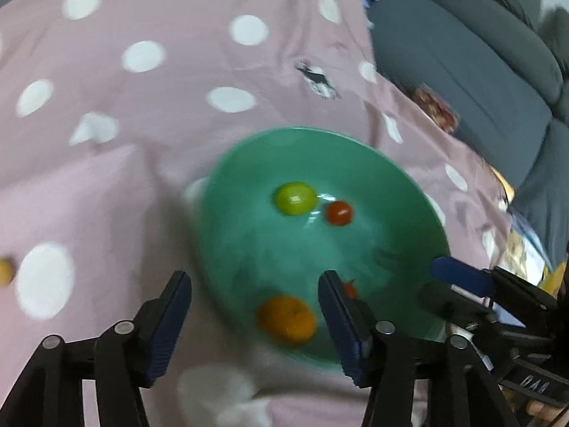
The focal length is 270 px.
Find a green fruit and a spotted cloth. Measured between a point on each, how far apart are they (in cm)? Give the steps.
Green fruit: pixel (296, 198), depth ≈ 25.2 cm
Spotted cloth: pixel (75, 116), depth ≈ 28.9 cm
Offset across the image ≈ 30.9 cm
Depth offset = 28.9 − 25.2 = 3.7 cm
Total distance = √(offset across the image² + depth offset²) = √(30.9² + 3.7²) = 31.1 cm
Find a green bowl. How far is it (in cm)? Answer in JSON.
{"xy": [259, 253], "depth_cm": 23.5}
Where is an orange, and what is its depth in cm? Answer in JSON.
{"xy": [286, 317], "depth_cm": 17.0}
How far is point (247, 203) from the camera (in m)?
0.250
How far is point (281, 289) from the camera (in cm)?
21.9
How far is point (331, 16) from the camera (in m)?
0.443
